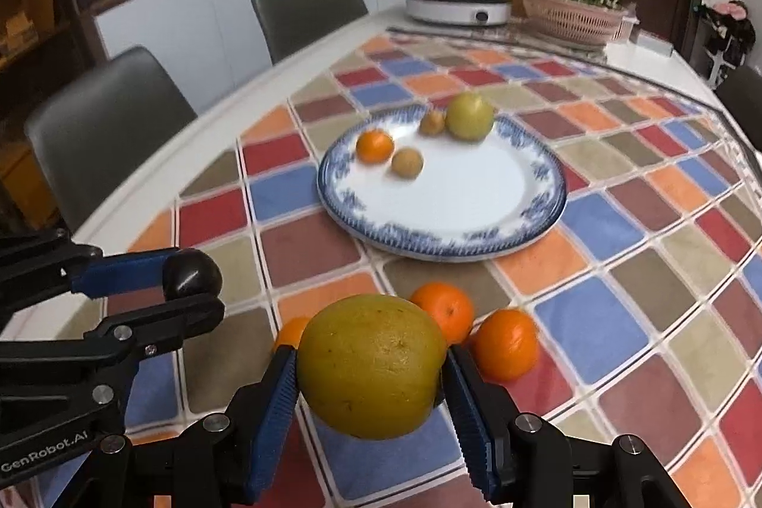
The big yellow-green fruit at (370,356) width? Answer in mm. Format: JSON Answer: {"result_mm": 46}
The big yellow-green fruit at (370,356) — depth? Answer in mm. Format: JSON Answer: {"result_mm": 106}
